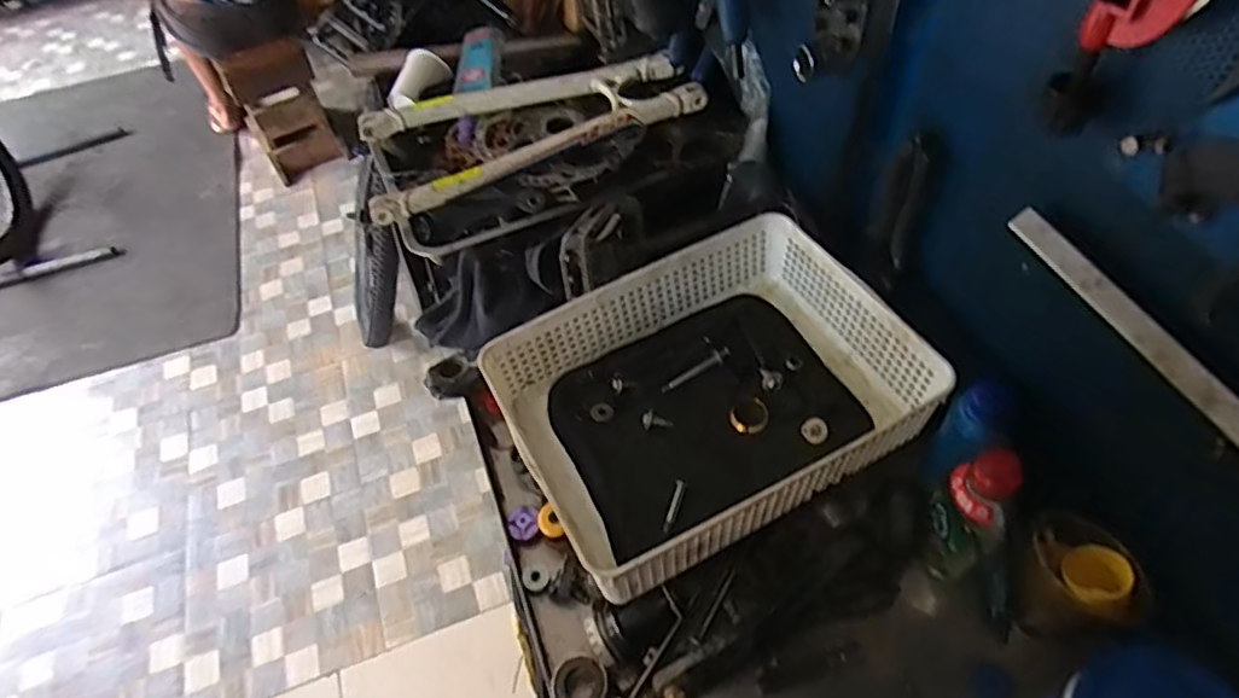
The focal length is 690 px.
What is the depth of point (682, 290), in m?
0.569
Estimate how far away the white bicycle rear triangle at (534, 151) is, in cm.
80.1
